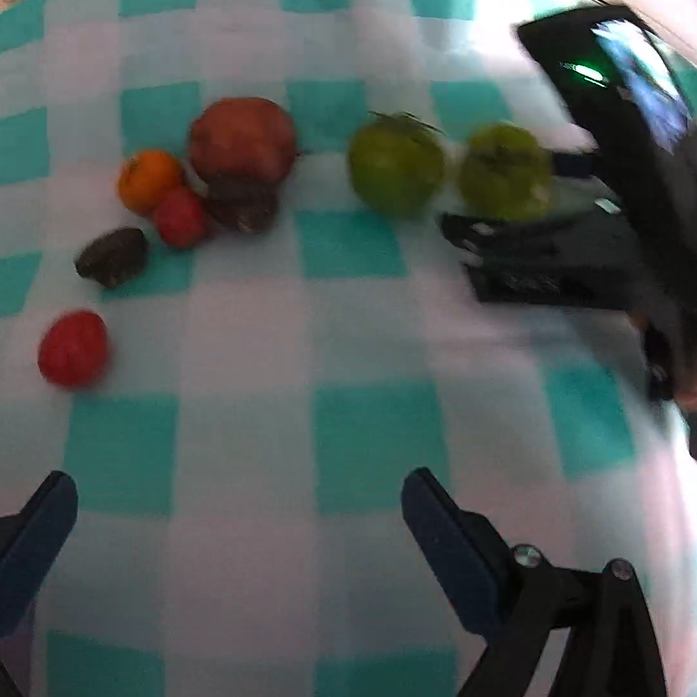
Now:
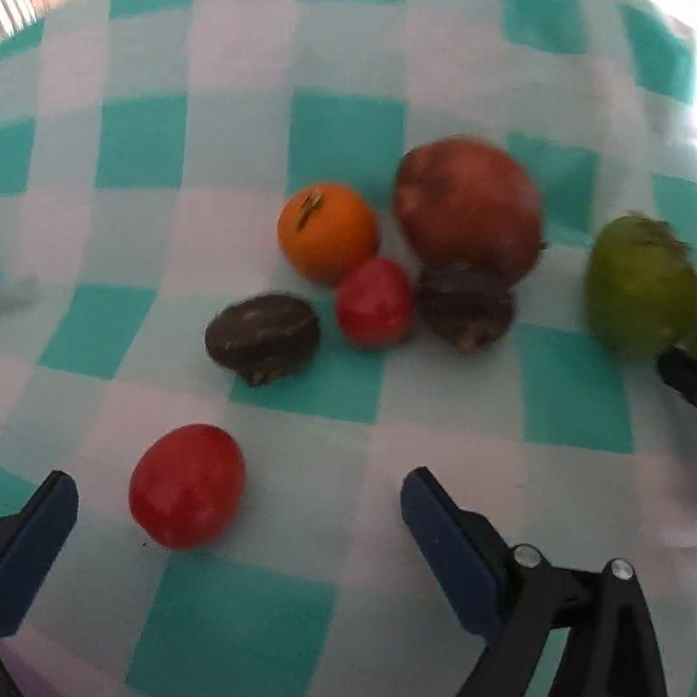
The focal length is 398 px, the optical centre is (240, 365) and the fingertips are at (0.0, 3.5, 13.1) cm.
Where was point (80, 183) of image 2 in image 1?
out of view
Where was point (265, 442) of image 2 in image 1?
[120, 318]
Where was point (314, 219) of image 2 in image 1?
[136, 174]
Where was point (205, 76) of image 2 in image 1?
[58, 89]
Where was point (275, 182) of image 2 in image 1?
[114, 156]
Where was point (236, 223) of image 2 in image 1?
[91, 191]
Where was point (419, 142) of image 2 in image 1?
[205, 106]
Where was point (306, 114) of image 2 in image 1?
[132, 102]
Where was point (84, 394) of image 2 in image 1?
[2, 328]
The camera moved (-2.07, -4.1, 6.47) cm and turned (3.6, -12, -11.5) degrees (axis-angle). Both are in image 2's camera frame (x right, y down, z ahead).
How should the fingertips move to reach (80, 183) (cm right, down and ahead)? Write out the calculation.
In image 1: out of view, so can't triangulate
Depth ≈ 19.1 cm
Right of the camera ≈ -8.8 cm
Down from the camera ≈ -10.1 cm
From the fingertips = (right, down, depth) - fingertips = (-8.8, -10.1, 19.1) - (0.0, 3.5, 13.1) = (-8.8, -13.6, 6.0) cm
Between the fingers? no
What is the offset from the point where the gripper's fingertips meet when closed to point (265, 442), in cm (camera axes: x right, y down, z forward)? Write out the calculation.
In image 1: (120, 318)
Lens distortion: small
With the camera's turn undone = (120, 318) rotated by (-3.6, 12, 11.5) degrees = (215, 331)
Parallax in y = 331 - 442 = -111 px
Pixels from centre = 331 - 365 = -34 px
Depth = (focal length × move down - pixels from centre × move ahead) / parallax = (398 × (-4.1) - (-34) × 6.47) / (-111) = (-1631.8 - (-219.98)) / (-111) = -1411.82 / (-111) = 12.7 cm
Right of the camera = (x - centre x) × depth / focal length = (265 - 240) × 12.7 / 398 = 0.8 cm
Down from the camera = (y - centre y) × depth / focal length = (442 - 365) × 12.7 / 398 = 2.5 cm
From the fingertips = (right, down, depth) - fingertips = (0.8, 2.5, 12.7) - (0.0, 3.5, 13.1) = (0.8, -1.0, -0.4) cm
Between the fingers? maybe
